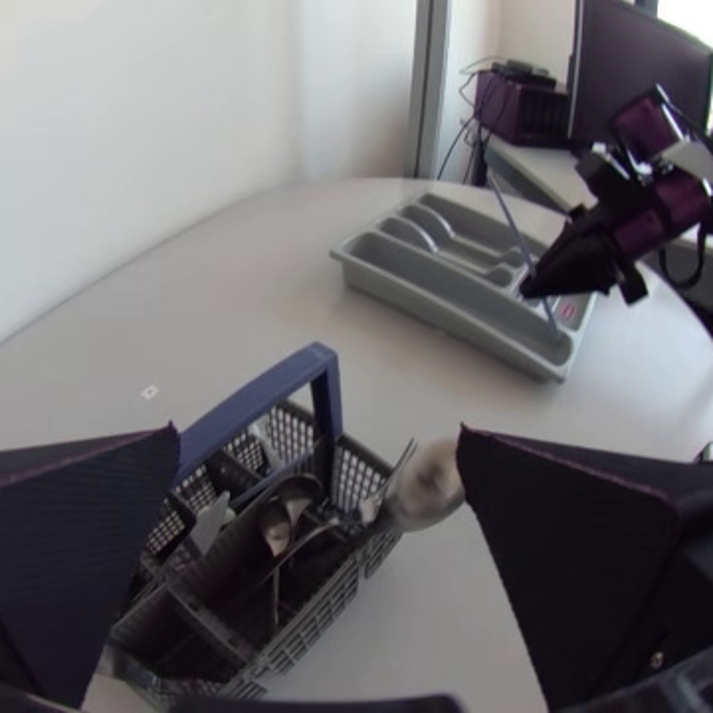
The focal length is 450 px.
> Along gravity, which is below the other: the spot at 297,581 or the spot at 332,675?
the spot at 332,675
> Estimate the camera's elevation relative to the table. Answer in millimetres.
approx. 388 millimetres
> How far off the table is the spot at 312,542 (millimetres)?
approx. 89 millimetres
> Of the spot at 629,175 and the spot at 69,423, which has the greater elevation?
the spot at 629,175
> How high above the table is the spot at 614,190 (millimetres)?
approx. 277 millimetres
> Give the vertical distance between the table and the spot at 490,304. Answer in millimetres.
approx. 25 millimetres
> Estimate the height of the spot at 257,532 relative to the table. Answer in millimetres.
approx. 83 millimetres
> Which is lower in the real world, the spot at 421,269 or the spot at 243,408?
the spot at 421,269
